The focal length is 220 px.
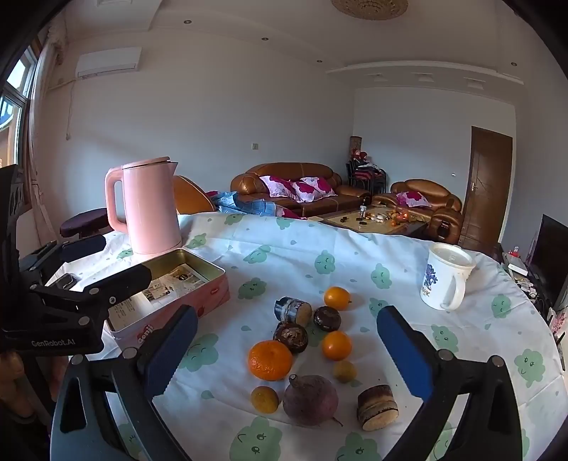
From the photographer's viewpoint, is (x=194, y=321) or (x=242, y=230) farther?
(x=242, y=230)

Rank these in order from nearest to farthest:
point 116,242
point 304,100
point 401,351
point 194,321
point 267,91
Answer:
point 401,351, point 194,321, point 116,242, point 267,91, point 304,100

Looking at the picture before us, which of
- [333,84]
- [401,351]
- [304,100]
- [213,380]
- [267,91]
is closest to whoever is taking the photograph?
[401,351]

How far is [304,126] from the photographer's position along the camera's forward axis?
10.866 ft

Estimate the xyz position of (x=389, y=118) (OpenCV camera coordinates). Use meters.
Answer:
(2.085, -2.544, 3.529)

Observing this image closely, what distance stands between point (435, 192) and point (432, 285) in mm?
3608

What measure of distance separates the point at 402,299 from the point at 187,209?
1294 mm

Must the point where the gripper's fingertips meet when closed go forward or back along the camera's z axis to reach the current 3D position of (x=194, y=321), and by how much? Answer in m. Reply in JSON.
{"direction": "back", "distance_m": 0.028}

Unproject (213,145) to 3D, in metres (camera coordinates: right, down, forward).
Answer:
(-0.935, -1.257, 2.460)

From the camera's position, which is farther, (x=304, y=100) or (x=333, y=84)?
(x=333, y=84)

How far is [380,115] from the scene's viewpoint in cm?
363.8

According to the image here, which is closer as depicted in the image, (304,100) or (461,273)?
(461,273)

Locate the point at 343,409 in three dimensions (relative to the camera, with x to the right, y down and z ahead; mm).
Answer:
(57, 165, 167)

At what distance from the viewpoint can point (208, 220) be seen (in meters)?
0.555

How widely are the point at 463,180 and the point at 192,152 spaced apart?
435.3 centimetres

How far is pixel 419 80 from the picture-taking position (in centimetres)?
255.8

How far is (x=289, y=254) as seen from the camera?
1.545ft

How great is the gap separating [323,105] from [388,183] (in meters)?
2.019

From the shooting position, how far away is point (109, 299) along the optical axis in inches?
3.74

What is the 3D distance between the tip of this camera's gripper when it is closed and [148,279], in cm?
9.9

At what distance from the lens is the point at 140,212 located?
0.402 metres

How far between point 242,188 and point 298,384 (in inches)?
103.87

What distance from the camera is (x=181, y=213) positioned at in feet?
4.099

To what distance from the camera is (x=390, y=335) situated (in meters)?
0.090

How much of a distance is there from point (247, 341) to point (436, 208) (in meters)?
3.619

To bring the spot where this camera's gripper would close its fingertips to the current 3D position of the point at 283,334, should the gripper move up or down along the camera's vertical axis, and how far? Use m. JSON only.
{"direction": "down", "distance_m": 0.070}

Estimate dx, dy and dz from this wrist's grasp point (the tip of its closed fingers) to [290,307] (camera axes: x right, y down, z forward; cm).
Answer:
(0.4, 4.6, 14.4)
